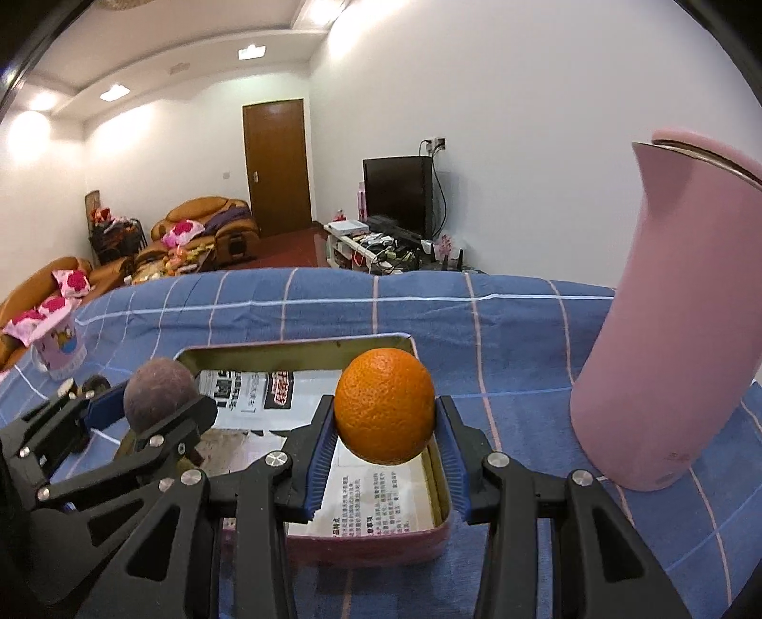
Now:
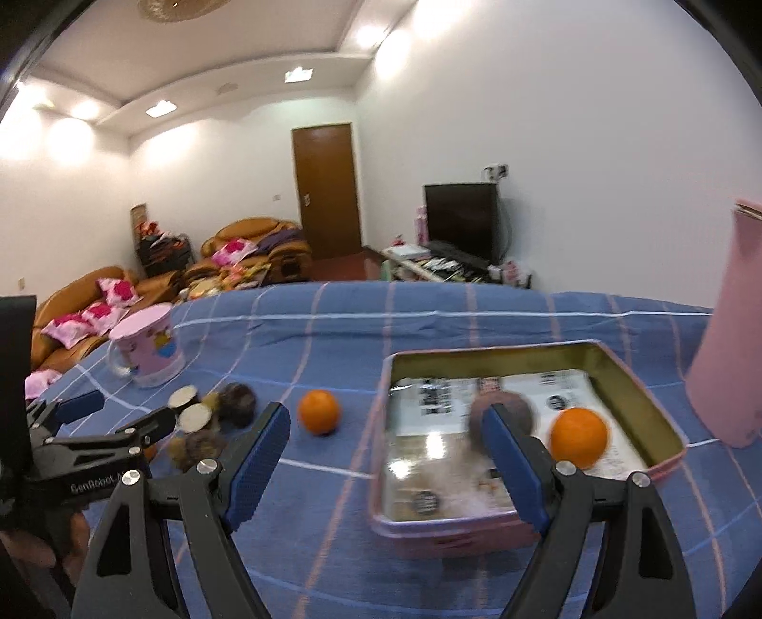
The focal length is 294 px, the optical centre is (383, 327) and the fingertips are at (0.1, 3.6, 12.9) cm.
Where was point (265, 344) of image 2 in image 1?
[135, 337]
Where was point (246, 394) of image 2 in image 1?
[100, 384]
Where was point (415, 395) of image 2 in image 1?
[213, 388]
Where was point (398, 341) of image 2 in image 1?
[218, 333]
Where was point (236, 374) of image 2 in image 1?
[111, 366]
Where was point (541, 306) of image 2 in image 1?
[367, 290]
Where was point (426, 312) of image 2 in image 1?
[244, 302]
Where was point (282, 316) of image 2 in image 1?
[145, 311]
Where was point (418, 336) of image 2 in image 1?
[233, 328]
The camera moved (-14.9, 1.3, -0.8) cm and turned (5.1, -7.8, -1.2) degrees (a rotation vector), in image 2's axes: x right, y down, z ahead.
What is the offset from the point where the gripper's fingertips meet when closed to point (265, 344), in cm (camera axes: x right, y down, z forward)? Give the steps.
Match in image 1: (135, 337)
Lens distortion: too large to triangulate
Estimated depth ≈ 33.4 cm
Right of the camera ≈ -14.2 cm
Down from the camera ≈ 2.0 cm
Offset = (right, down, depth) − fingertips = (-14.2, 2.0, 33.4) − (0.1, 3.6, 12.9) = (-14.3, -1.6, 20.5) cm
Between the fingers? no
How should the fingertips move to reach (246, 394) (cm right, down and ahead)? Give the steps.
Match in image 1: (100, 384)
Lens distortion: too large to triangulate
Estimated depth ≈ 23.7 cm
Right of the camera ≈ -12.3 cm
Down from the camera ≈ 6.0 cm
Offset = (right, down, depth) − fingertips = (-12.3, 6.0, 23.7) − (0.1, 3.6, 12.9) = (-12.4, 2.4, 10.8) cm
Between the fingers? no
